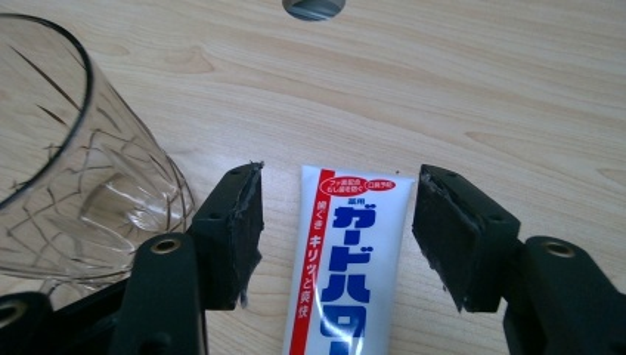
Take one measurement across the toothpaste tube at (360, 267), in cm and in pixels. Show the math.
Actual size: about 4.4 cm
Edges: (296, 260), (396, 271)
Apparent size = sqrt((396 - 296)^2 + (271 - 260)^2) = 101 px
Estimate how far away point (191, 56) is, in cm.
22.8
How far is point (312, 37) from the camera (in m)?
0.233
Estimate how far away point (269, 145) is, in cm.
19.6
